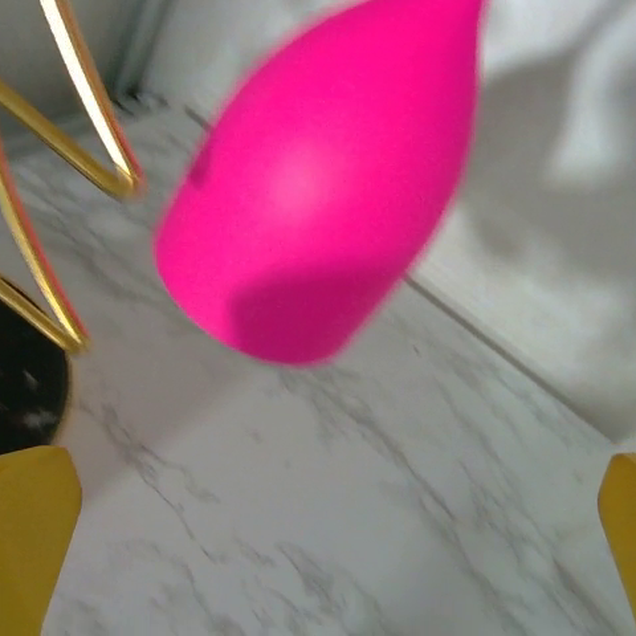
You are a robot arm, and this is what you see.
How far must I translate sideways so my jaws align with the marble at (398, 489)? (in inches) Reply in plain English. Looks like 1.6 in right.
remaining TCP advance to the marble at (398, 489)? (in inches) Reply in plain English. Something like 7.3 in.
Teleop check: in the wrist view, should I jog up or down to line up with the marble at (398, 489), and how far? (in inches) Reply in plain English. Approximately 8.2 in down.
